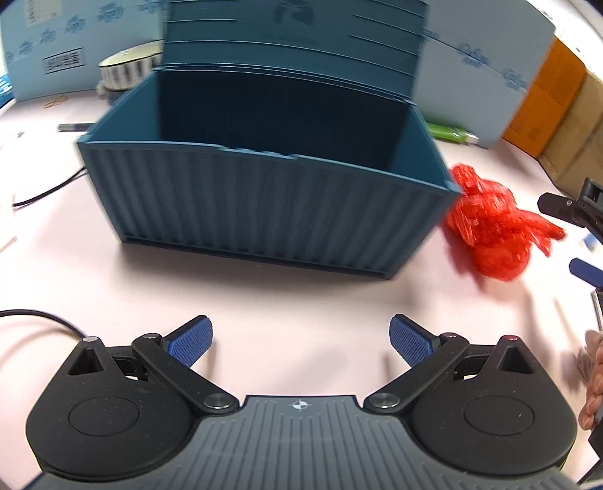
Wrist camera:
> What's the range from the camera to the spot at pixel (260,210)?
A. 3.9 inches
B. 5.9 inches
B
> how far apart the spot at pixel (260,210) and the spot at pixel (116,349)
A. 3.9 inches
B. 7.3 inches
A
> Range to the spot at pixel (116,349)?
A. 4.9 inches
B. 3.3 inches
B
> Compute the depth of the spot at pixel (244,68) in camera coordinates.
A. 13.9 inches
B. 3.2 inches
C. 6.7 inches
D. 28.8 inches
C
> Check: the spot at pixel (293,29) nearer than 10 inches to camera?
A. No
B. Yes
B
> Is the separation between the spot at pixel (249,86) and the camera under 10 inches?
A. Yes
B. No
A
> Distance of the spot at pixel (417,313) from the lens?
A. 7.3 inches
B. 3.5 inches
A
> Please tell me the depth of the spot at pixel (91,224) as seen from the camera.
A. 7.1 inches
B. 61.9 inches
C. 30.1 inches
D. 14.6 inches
A
